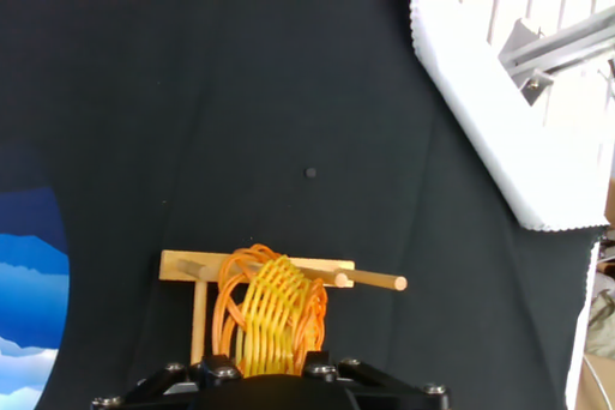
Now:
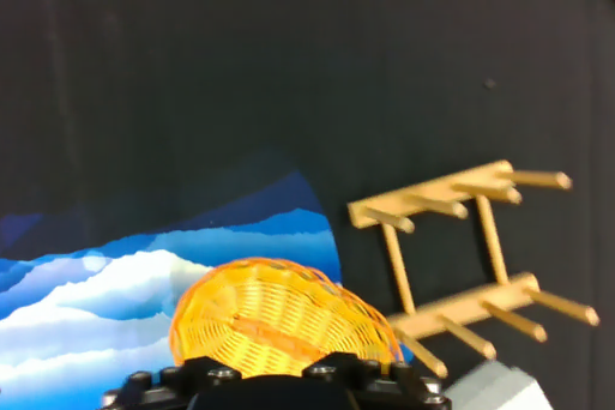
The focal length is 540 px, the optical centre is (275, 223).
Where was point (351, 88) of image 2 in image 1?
[152, 117]
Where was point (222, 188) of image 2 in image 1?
out of view
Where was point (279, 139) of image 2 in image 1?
[39, 143]
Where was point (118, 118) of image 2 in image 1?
out of view
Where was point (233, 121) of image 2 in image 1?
out of view
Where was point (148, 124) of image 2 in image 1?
out of view
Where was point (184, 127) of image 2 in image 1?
out of view
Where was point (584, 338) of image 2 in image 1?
out of view
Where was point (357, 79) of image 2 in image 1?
[162, 110]
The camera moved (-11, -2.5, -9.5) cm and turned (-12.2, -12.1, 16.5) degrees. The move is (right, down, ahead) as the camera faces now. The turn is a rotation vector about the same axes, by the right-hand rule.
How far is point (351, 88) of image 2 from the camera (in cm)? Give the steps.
In image 1: (152, 117)
Lens distortion: small
With the camera's turn undone = (152, 117) rotated by (12.2, 12.1, -16.5) degrees = (221, 22)
Shift in x = 221 - 351 = -130 px
Pixels from centre = 221 - 275 = -54 px
Depth = (focal length × move right - pixels from centre × move ahead) / shift = (540 × (-11) - (-54) × (-9.5)) / (-130) = (-5940 - 513) / (-130) = -6453 / (-130) = 49.6 cm
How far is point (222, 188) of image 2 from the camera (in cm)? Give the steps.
In image 1: out of view, so can't triangulate
Depth ≈ 48.6 cm
